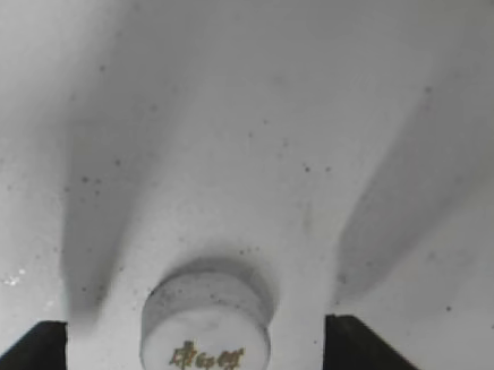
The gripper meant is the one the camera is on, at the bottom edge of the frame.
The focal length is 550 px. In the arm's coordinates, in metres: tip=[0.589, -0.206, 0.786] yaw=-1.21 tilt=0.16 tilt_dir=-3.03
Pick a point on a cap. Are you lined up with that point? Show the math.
Cap: at (205, 337)
Going straight down, the gripper lands at: (197, 359)
Offset right in the image ≈ 0.001 m
Offset up in the image ≈ 0.008 m
Image right, in the arm's axes = (cos(yaw), sin(yaw)) = (cos(-1.21), sin(-1.21)) = (0.353, -0.936)
Image up, in the arm's axes = (-sin(yaw), cos(yaw)) = (0.936, 0.353)
Move = offset right * image right + offset up * image up = 0.001 * (0.353, -0.936) + 0.008 * (0.936, 0.353) = (0.008, 0.002) m
Goal = tip + move = (0.589, -0.206) + (0.008, 0.002) = (0.597, -0.204) m
Length of the move = sqrt(0.008^2 + 0.002^2) = 0.008 m
Lined up (within 0.02 m)? 0.008 < 0.02, so yes
